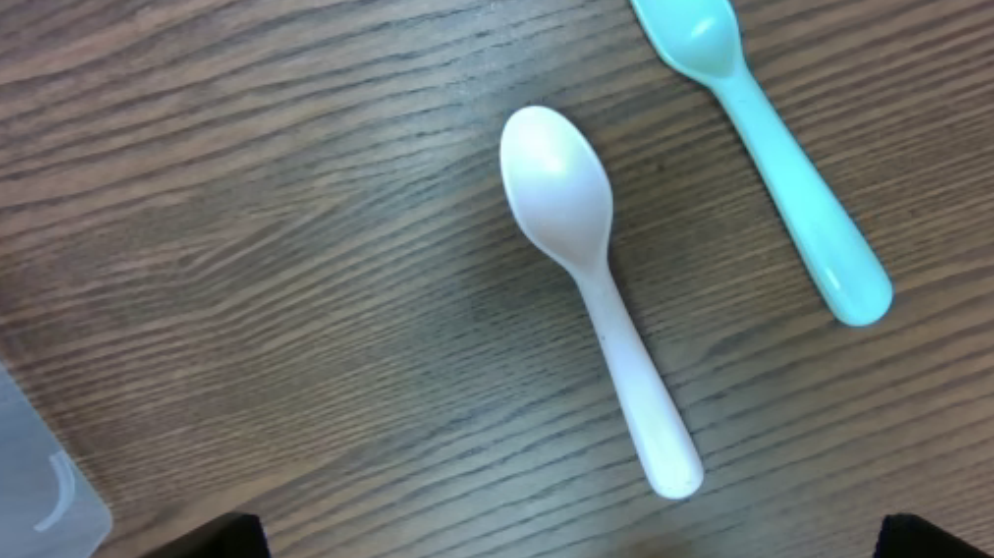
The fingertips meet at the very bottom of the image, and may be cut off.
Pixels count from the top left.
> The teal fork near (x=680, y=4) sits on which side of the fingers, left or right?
Right
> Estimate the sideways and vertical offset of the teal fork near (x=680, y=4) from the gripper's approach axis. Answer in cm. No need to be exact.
Right 4 centimetres / up 8 centimetres
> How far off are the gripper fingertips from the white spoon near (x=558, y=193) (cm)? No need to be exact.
13 centimetres
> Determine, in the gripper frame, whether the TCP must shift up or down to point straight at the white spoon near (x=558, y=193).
Up
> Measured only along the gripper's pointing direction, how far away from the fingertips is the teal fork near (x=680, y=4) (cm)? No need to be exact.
14 centimetres
